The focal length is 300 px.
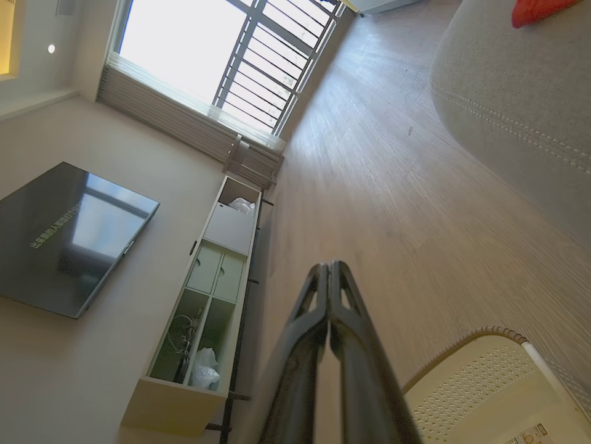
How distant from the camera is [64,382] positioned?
1390mm

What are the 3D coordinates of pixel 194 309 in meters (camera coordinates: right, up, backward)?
(-0.547, -0.478, -1.727)

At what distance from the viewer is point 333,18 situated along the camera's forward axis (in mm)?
3113

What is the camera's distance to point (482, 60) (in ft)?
0.891

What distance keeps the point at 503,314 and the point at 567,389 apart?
26.4cm

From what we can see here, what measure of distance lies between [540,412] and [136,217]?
2.384 meters

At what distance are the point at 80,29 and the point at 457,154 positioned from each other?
12.165 feet

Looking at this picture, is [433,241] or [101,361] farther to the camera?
[101,361]

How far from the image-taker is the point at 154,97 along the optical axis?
3283mm

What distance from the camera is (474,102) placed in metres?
0.279

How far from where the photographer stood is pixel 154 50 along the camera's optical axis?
3.297 m

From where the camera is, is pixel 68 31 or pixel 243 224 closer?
pixel 243 224

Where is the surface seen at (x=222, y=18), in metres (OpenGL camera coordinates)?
(-0.737, 2.062, -3.145)

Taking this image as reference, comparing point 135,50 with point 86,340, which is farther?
point 135,50

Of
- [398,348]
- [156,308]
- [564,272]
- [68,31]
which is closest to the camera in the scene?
[564,272]

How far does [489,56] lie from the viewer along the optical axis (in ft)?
0.862

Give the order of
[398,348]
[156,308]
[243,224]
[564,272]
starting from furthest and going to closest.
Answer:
[243,224] > [156,308] > [398,348] > [564,272]

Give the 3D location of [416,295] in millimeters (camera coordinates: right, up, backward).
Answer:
(303, -184, -737)

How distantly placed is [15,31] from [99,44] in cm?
84.7

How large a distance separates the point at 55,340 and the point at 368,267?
149.9 centimetres

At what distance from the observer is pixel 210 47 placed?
3284 mm

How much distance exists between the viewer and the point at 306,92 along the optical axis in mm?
3480

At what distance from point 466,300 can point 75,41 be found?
3.926 m
